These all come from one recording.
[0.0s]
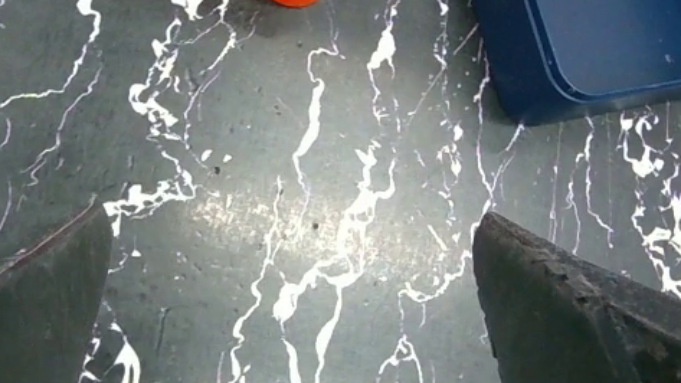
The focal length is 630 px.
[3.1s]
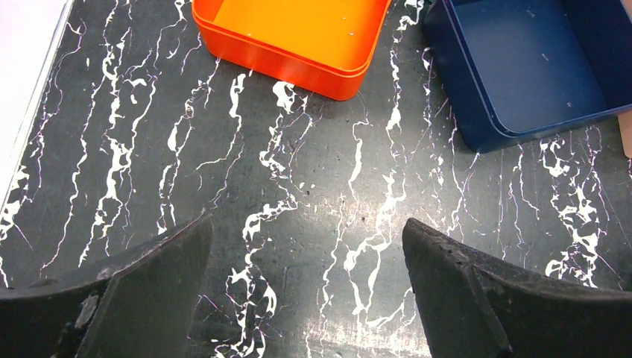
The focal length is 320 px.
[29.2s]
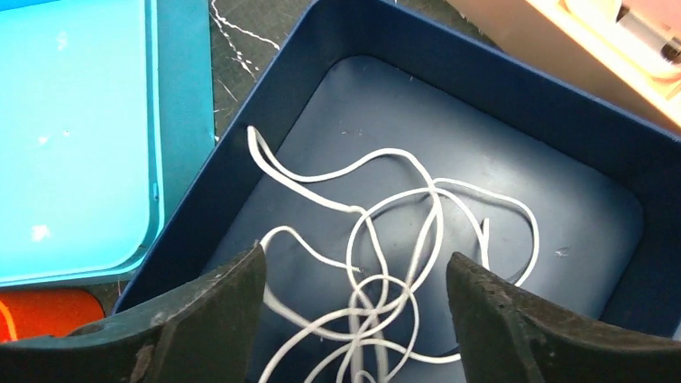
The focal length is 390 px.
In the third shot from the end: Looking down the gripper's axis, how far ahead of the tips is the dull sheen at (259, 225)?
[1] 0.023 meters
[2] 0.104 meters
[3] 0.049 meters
[2]
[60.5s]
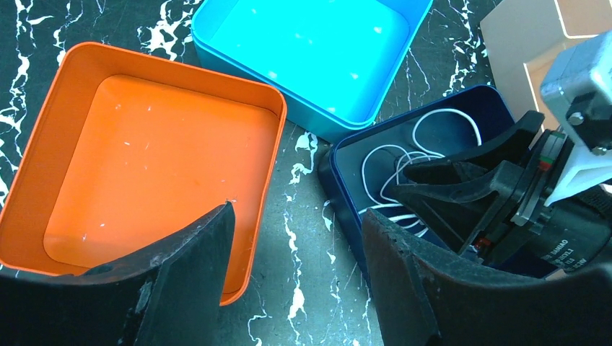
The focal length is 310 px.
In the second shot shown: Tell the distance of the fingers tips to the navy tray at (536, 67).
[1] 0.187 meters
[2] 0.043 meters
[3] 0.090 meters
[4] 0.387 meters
[4]
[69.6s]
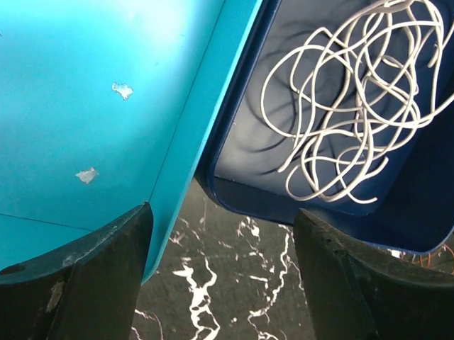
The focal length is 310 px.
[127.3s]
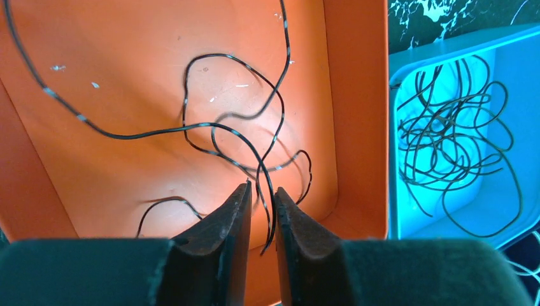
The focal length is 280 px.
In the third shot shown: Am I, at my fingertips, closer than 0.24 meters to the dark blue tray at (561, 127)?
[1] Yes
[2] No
[1]
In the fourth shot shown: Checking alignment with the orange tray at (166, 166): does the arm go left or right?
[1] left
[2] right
[1]
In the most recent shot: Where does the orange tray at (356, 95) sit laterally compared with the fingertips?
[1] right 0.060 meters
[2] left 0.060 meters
[1]
